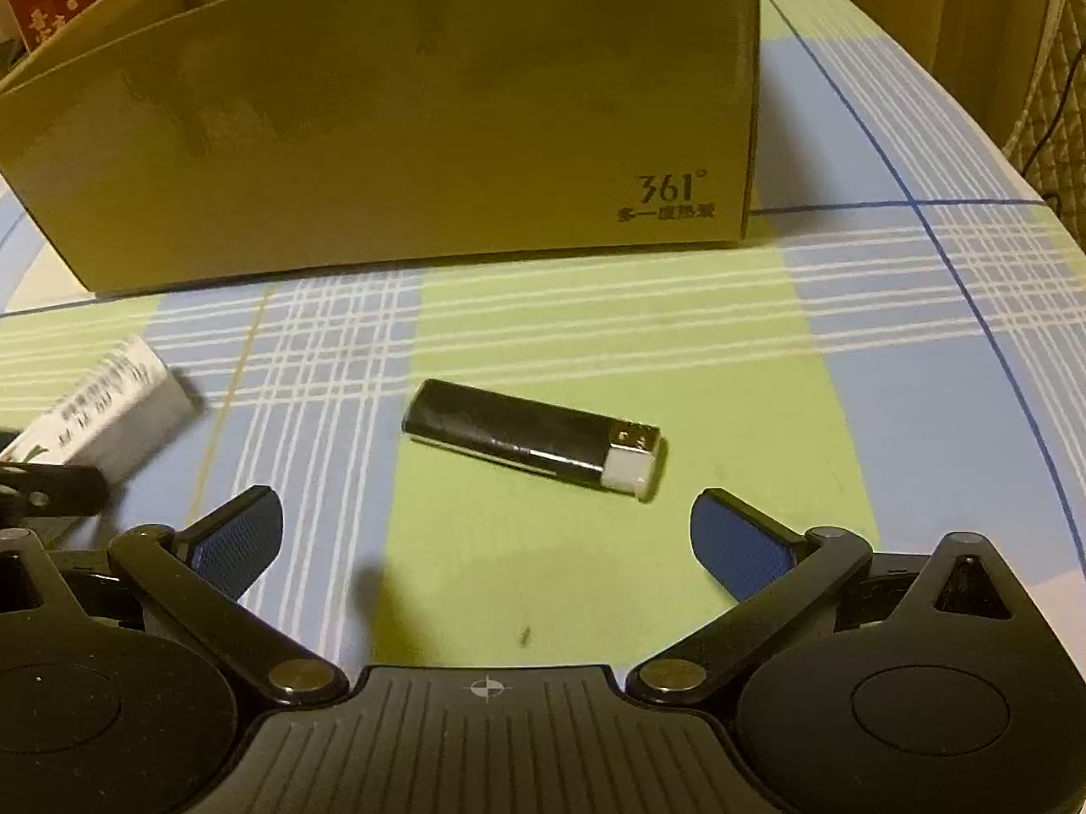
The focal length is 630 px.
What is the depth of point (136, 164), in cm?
22.5
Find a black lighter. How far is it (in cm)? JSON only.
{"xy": [531, 438], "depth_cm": 18.8}
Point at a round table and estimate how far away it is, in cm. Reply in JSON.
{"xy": [911, 349], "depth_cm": 18.8}
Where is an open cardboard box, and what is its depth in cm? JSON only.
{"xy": [404, 112], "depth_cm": 20.2}
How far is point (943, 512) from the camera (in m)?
0.148
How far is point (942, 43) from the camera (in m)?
0.573
